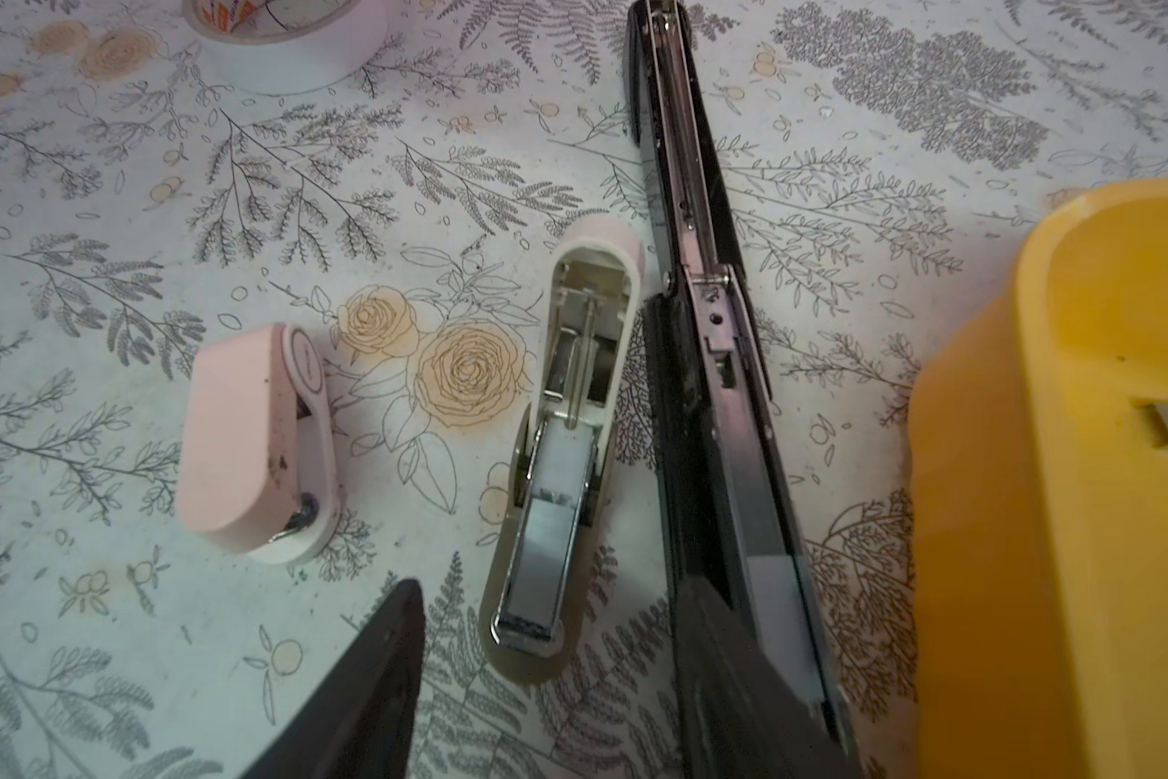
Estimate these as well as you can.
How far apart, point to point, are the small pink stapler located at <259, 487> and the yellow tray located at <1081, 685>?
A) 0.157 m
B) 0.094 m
A)
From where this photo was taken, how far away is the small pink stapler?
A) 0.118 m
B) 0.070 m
A)
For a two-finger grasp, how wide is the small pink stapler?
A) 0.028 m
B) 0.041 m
B)
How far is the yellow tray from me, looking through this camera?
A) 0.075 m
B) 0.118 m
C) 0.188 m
A)
